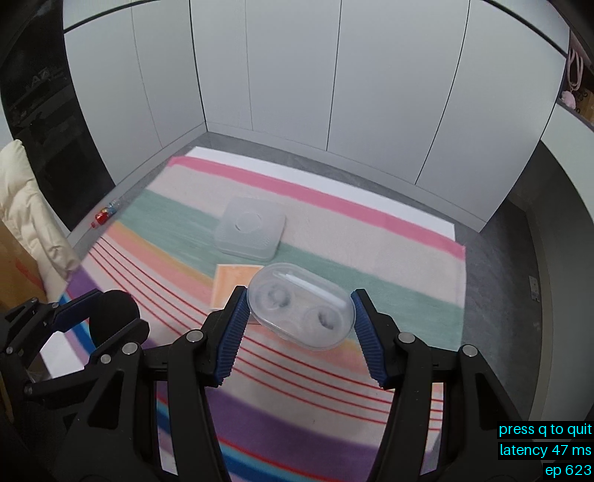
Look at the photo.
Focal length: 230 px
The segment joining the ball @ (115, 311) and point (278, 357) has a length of 16.0 centimetres.
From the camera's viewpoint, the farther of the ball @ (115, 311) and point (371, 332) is the ball @ (115, 311).
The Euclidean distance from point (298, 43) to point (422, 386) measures 110.1 centimetres.
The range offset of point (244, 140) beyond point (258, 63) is 42.7 centimetres.
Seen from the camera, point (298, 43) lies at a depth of 73.0 centimetres.
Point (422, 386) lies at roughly 4.8 centimetres from the camera.
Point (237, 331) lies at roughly 9.4 centimetres from the camera.
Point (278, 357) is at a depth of 20.9 centimetres.
